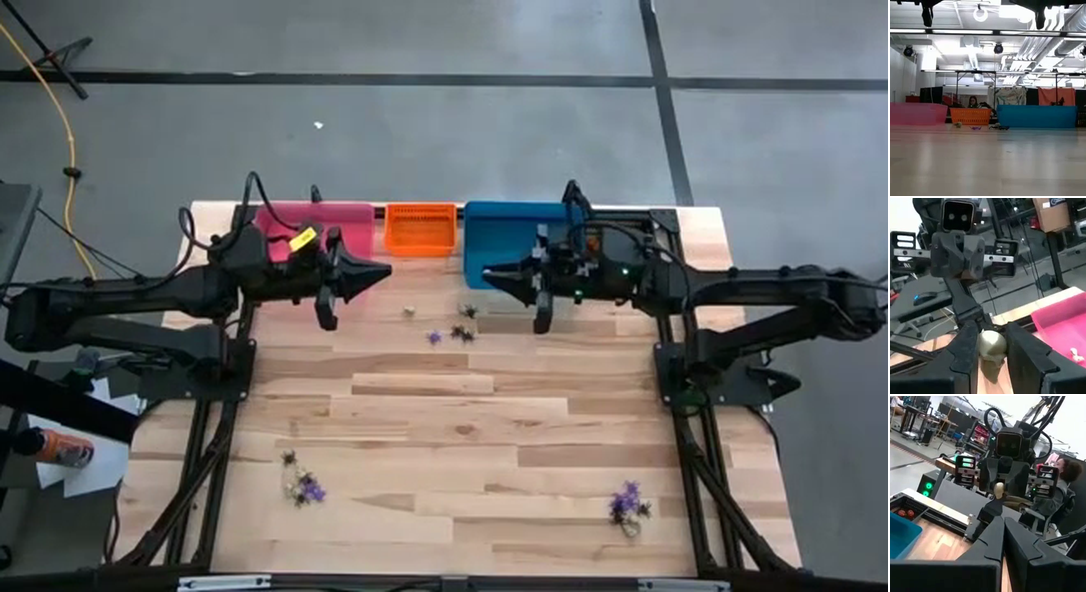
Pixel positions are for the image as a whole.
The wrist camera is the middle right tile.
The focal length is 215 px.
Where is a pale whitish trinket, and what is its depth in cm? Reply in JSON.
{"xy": [990, 343], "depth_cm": 9.9}
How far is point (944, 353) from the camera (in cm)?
7.1
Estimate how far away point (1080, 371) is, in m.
0.06
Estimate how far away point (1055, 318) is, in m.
0.64
